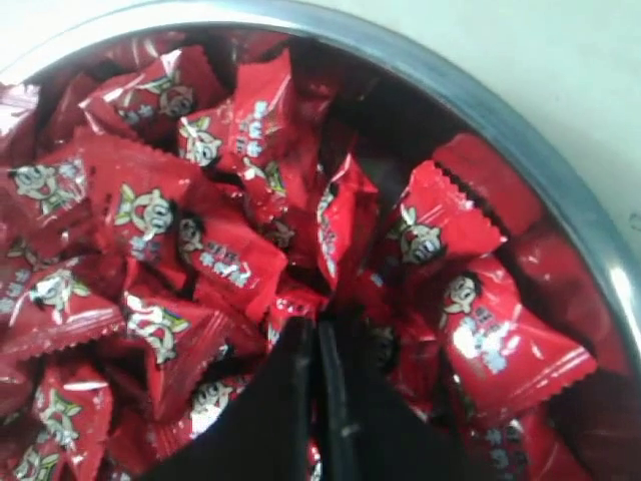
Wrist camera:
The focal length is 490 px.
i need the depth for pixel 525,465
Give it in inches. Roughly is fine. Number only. 4
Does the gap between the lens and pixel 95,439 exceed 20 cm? No.
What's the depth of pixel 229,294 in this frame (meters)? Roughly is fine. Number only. 0.13
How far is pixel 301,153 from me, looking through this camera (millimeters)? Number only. 126
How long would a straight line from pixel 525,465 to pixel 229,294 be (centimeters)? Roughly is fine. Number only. 8
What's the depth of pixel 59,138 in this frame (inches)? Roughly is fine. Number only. 6
